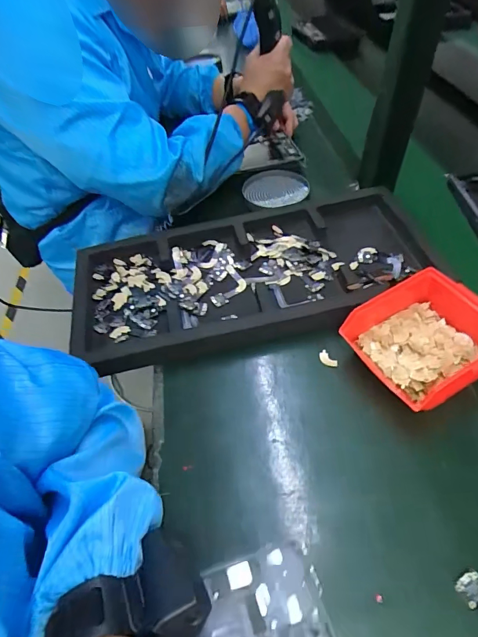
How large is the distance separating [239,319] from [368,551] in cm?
27.2

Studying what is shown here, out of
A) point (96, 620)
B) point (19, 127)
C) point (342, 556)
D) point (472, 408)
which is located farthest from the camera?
point (19, 127)

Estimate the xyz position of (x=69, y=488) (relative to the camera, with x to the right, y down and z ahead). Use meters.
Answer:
(-0.119, 0.120, 0.276)

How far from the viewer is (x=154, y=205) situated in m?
0.605

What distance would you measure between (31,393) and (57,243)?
0.519 metres

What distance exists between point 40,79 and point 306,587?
2.070ft

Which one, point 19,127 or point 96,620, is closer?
point 96,620

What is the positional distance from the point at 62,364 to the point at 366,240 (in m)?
0.465

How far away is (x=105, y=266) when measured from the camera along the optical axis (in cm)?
58.1

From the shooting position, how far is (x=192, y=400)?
451mm

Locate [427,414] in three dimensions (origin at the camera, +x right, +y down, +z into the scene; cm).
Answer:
(19.8, 10.1, 41.1)

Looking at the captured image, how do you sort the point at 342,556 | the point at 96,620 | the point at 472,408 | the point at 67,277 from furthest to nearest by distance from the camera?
the point at 67,277
the point at 472,408
the point at 342,556
the point at 96,620

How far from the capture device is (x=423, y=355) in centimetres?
43.3

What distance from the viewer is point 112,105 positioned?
0.543m

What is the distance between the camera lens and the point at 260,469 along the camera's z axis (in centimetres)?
38.8

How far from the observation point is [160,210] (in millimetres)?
618

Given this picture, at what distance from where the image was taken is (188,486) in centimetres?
38.4

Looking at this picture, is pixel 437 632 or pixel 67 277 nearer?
pixel 437 632

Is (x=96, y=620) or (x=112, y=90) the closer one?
(x=96, y=620)

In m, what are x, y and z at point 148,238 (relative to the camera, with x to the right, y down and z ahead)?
(-0.136, -0.121, 0.591)

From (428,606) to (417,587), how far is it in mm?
13

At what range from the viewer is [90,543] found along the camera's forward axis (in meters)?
0.263

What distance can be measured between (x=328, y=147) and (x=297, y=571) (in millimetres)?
869
